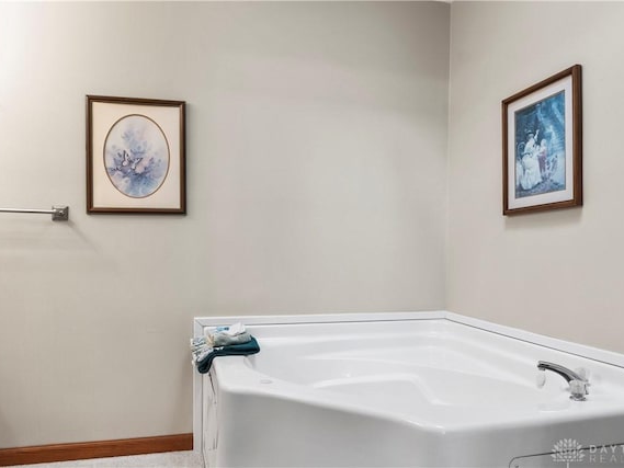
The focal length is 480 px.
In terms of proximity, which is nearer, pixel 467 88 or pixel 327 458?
pixel 327 458

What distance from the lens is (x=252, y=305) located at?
246 centimetres

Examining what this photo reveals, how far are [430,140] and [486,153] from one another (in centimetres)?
41

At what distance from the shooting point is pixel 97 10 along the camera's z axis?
2.32 metres

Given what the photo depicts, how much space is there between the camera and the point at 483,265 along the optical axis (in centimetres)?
236

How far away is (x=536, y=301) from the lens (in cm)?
197

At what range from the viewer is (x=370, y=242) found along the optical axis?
260 cm

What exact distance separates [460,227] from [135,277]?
5.55 ft

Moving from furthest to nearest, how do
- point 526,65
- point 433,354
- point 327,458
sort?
1. point 433,354
2. point 526,65
3. point 327,458

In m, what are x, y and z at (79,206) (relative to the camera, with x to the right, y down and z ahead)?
(-1.10, -0.13, 2.29)

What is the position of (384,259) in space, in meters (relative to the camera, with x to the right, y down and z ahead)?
(0.40, 0.14, 2.62)

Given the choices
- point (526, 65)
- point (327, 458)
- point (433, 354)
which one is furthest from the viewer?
point (433, 354)

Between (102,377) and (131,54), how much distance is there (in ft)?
5.14

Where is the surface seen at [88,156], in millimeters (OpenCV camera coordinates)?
(-1052, -366, 2283)

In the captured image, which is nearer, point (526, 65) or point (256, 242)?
point (526, 65)

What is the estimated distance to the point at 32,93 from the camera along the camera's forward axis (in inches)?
88.9

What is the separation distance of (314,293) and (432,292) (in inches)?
26.9

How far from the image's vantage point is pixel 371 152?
261 centimetres

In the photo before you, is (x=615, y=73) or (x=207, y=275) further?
(x=207, y=275)

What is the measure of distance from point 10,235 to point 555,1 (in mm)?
2550

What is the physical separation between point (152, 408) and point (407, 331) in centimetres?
135

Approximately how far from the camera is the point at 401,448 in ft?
4.42

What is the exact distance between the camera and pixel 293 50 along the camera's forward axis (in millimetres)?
2530
